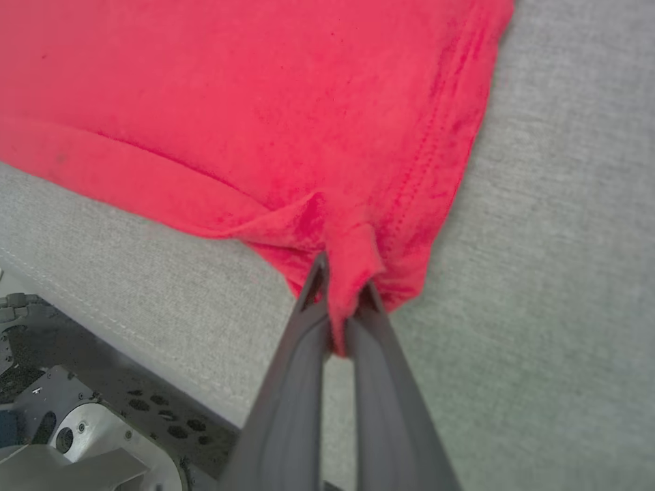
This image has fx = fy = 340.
sensor-to-spot at (306, 118) distance: 0.140 meters.
the spot at (306, 118)–the spot at (477, 253) distance: 0.088 meters.
sensor-to-spot at (515, 423) distance: 0.105 meters.
